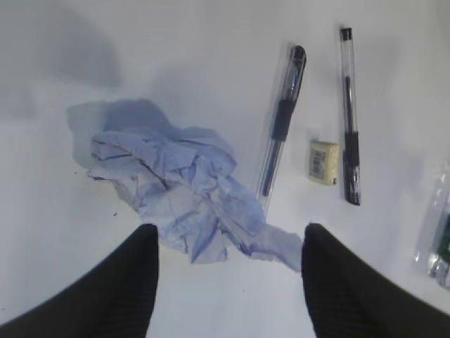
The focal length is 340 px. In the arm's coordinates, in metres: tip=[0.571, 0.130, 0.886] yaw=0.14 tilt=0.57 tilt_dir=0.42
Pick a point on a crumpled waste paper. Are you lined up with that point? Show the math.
Crumpled waste paper: at (176, 182)
Going straight down, the gripper lands at: (153, 188)
Error right in the picture ≈ 0.011 m
Error up in the picture ≈ 0.002 m
Picture right, in the arm's axes = (cos(yaw), sin(yaw)) = (cos(0.14), sin(0.14)) = (0.990, 0.140)
Picture up, in the arm's axes = (-sin(yaw), cos(yaw)) = (-0.140, 0.990)
Move = error right × picture right + error up × picture up = 0.011 × (0.990, 0.140) + 0.002 × (-0.140, 0.990) = (0.011, 0.004) m
New position = tip + move = (0.571, 0.130) + (0.011, 0.004) = (0.582, 0.134) m
Length of the move = √(0.011² + 0.004²) = 0.012 m
Lined up (within 0.02 m)? 0.012 < 0.02, so yes
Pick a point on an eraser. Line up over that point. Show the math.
Eraser: at (323, 162)
Going straight down, the gripper lands at: (153, 188)
Error right in the picture ≈ 0.140 m
Error up in the picture ≈ -0.005 m (measured in the arm's xy plane; from this camera angle, the point appears above the landing spot)
Picture right, in the arm's axes = (cos(yaw), sin(yaw)) = (cos(0.14), sin(0.14)) = (0.990, 0.140)
Picture up, in the arm's axes = (-sin(yaw), cos(yaw)) = (-0.140, 0.990)
Move = error right × picture right + error up × picture up = 0.140 × (0.990, 0.140) + (-0.005) × (-0.140, 0.990) = (0.139, 0.015) m
New position = tip + move = (0.571, 0.130) + (0.139, 0.015) = (0.710, 0.145) m
Length of the move = √(0.139² + 0.015²) = 0.140 m
Lined up to begin with (within 0.02 m)? 0.140 ≥ 0.02, so no
